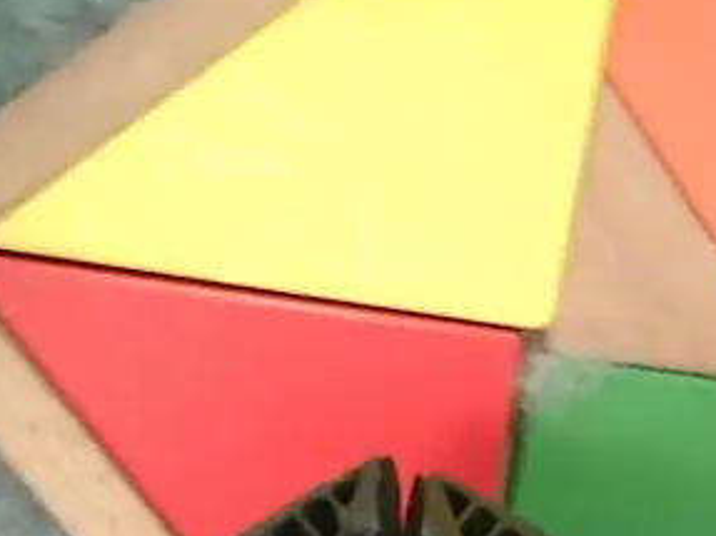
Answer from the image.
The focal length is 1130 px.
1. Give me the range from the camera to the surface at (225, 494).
0.153 meters
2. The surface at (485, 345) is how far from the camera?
0.149 meters
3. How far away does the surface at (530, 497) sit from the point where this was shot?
0.151 meters
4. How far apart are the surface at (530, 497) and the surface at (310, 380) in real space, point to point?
0.034 meters
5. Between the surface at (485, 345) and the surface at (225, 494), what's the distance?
0.040 meters
